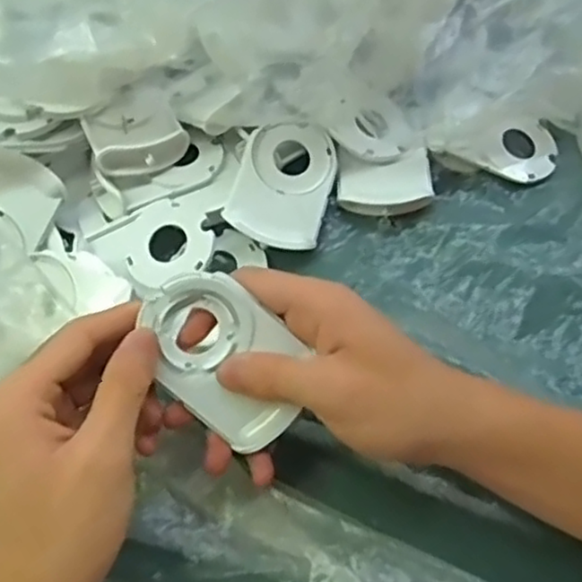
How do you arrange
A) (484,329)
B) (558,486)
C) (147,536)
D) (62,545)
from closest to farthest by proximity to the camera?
1. (62,545)
2. (558,486)
3. (147,536)
4. (484,329)

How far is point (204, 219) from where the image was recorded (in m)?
0.397

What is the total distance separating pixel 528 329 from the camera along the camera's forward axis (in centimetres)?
39.4

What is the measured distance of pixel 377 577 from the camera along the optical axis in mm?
335

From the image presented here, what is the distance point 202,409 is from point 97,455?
0.192 ft

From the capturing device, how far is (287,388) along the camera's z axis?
30.5cm

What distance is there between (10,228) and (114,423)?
0.170 m

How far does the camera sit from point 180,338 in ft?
1.050

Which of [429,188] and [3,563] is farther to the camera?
[429,188]

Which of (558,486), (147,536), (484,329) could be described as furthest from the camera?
(484,329)

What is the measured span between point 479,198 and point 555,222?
0.048 metres

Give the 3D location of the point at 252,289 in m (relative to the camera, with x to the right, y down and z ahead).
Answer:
(-0.018, -0.002, 0.322)

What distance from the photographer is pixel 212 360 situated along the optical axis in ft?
1.050

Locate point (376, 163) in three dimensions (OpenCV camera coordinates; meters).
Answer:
(0.054, -0.081, 0.426)

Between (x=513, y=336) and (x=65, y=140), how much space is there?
287 millimetres

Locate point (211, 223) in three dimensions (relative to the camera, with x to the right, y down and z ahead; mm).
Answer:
(-47, -40, 400)

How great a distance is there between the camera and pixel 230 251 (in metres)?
0.411

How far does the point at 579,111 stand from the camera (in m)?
0.421

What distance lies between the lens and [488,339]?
1.282ft

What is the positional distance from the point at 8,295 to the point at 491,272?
27.0 cm

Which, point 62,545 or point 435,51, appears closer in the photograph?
point 62,545

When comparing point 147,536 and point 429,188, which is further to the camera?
point 429,188

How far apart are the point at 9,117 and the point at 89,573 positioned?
265 millimetres
